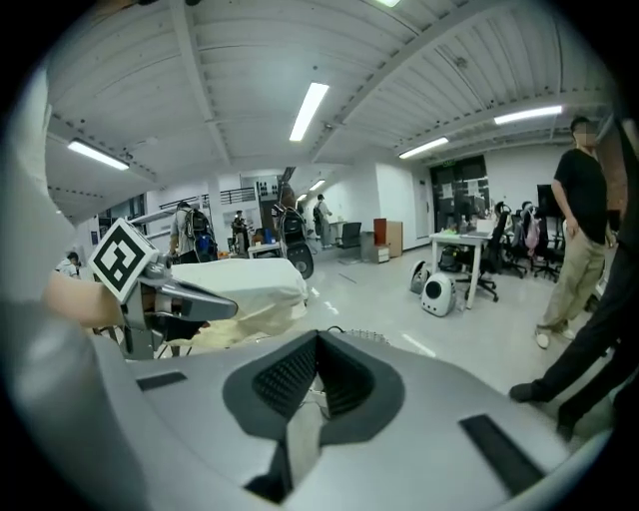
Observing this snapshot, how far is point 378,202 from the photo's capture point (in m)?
3.39

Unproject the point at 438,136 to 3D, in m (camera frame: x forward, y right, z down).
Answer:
(2.143, 2.413, -2.514)

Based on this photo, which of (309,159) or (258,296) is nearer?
(258,296)

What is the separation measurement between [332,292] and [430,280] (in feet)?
4.22

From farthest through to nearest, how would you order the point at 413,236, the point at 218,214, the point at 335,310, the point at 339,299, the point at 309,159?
the point at 413,236
the point at 309,159
the point at 218,214
the point at 339,299
the point at 335,310

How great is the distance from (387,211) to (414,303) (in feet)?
8.67

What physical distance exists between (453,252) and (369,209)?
7.388ft

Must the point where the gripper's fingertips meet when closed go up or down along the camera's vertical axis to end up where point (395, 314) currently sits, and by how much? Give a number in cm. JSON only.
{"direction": "down", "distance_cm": 55.5}

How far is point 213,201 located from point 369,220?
3.84 meters

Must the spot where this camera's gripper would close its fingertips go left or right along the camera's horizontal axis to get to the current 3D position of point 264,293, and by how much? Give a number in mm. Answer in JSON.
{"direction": "left", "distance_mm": 156}

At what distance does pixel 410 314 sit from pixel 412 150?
10.576 feet

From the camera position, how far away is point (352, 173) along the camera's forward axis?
3998 millimetres

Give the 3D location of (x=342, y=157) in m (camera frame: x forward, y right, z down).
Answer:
(3.734, 0.571, -2.793)

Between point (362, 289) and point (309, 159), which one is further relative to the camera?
point (309, 159)

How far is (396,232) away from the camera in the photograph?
11.408 feet

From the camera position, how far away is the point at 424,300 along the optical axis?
1360 mm

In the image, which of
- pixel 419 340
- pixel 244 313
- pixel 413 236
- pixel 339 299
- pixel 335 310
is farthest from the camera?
pixel 413 236

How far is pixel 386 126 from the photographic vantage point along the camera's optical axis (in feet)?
7.53

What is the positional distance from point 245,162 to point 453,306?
4.54 m

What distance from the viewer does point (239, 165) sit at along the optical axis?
2.92 m

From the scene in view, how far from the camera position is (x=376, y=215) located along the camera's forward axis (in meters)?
3.55

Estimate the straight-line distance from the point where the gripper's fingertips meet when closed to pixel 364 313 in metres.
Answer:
1.63

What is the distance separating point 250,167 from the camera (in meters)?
3.03

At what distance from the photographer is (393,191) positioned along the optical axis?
349.8cm

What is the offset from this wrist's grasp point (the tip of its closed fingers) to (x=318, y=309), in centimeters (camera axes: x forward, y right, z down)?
(164.6, -4.7, 58.4)

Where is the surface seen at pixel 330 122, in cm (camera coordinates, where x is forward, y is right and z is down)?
(203.4, 14.2, -227.4)

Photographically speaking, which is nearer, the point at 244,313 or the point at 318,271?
the point at 244,313
